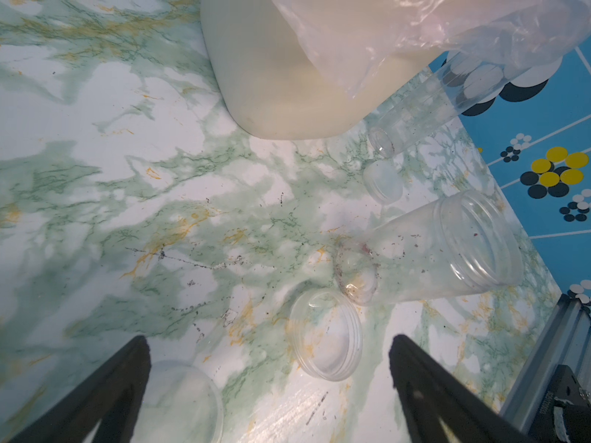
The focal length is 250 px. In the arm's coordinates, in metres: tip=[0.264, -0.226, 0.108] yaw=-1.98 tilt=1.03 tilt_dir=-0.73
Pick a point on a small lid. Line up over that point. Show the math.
Small lid: at (382, 180)
Spot straight below the gripper: (200, 346)
Offset right in the image ≈ 0.209 m
Offset up in the image ≈ 0.178 m
Image right, in the arm's axes = (cos(yaw), sin(yaw)) = (cos(-1.98), sin(-1.98)) = (-0.398, -0.917)
Image up, in the arm's axes = (-sin(yaw), cos(yaw)) = (0.917, -0.398)
Move = offset right × image right + offset up × image up = 0.209 × (-0.398, -0.917) + 0.178 × (0.917, -0.398) = (0.080, -0.262) m
Target = tip + move = (0.264, -0.226) + (0.080, -0.262) = (0.344, -0.488) m
Distance to move = √(0.080² + (-0.262)²) = 0.274 m
Lined up to begin with (within 0.02 m)? 0.274 ≥ 0.02, so no
